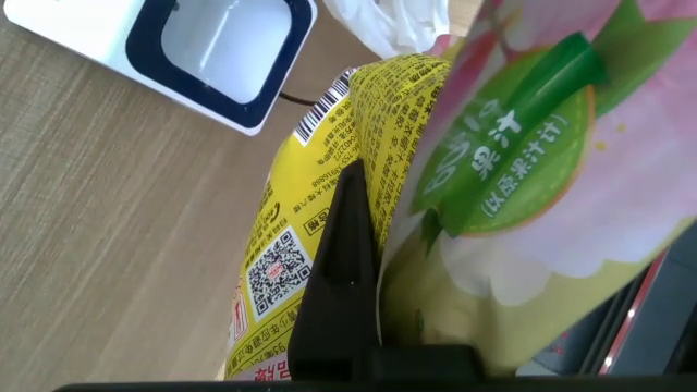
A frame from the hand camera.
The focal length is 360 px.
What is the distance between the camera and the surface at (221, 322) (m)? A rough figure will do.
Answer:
About 0.38 meters
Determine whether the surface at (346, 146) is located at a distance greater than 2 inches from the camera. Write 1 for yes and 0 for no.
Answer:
1
